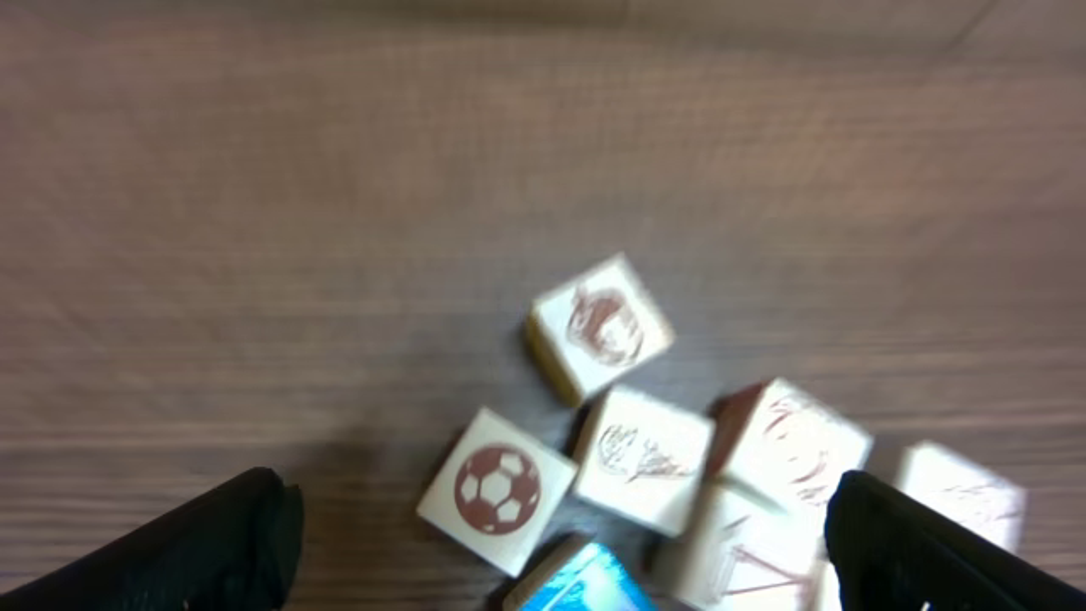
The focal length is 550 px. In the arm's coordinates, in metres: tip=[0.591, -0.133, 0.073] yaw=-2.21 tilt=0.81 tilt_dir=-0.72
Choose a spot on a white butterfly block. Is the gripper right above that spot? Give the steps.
White butterfly block: at (737, 566)
Where the gripper would land: (523, 503)
Gap right in the picture: about 0.053 m
Gap up in the picture: about -0.014 m
Picture right, in the arm's axes = (cos(yaw), sin(yaw)) = (cos(-2.21), sin(-2.21)) = (-0.597, -0.803)
Picture up, in the arm's axes = (-sin(yaw), cos(yaw)) = (0.803, -0.597)
Move = gap right * picture right + gap up * picture up = 0.053 * (-0.597, -0.803) + (-0.014) * (0.803, -0.597) = (-0.043, -0.034) m
Target = tip + move = (0.591, -0.133) + (-0.043, -0.034) = (0.548, -0.167) m
Length of the move = sqrt((-0.043)^2 + (-0.034)^2) = 0.055 m
Lined up (within 0.02 m)? 0.055 >= 0.02, so no
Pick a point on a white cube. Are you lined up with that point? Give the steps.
White cube: at (642, 447)
Where the gripper would land: (523, 503)
Gap right in the picture: about 0.030 m
Gap up in the picture: about 0.013 m
Picture right, in the arm's axes = (cos(yaw), sin(yaw)) = (cos(-2.21), sin(-2.21)) = (-0.597, -0.803)
Picture up, in the arm's axes = (-sin(yaw), cos(yaw)) = (0.803, -0.597)
Move = gap right * picture right + gap up * picture up = 0.030 * (-0.597, -0.803) + 0.013 * (0.803, -0.597) = (-0.007, -0.032) m
Target = tip + move = (0.591, -0.133) + (-0.007, -0.032) = (0.584, -0.165) m
Length of the move = sqrt((-0.007)^2 + (-0.032)^2) = 0.033 m
Lined up (within 0.02 m)? 0.033 >= 0.02, so no
